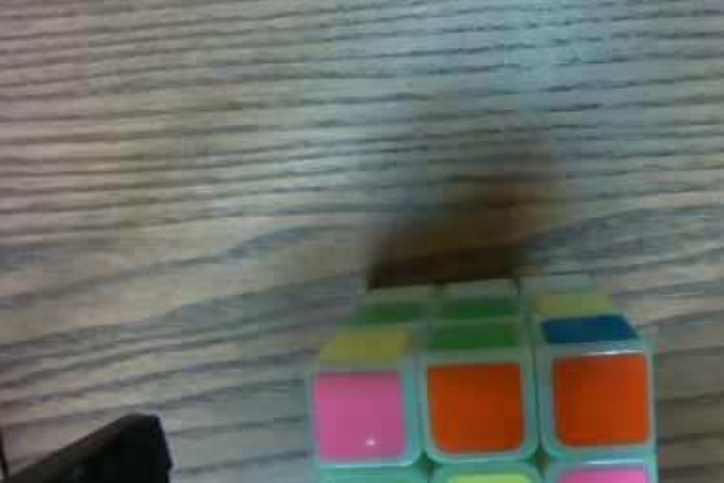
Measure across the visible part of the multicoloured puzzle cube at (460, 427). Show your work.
Real size ~ 5.4 cm
Opposite edges: (313, 434), (653, 419)
Size in the image = sqrt((653 - 313)**2 + (434 - 419)**2) = 340 px
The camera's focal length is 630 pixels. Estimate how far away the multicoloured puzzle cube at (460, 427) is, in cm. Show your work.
Distance from the camera = focal length * real size / size in the image = 630 * 5.4 / 340 = 10.0 cm
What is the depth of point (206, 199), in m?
0.15
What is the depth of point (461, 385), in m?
0.10
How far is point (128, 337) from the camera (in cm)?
16.1
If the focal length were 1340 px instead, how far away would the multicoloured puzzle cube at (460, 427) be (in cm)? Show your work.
Distance from the camera = focal length * real size / size in the image = 1340 * 5.4 / 340 = 21.3 cm
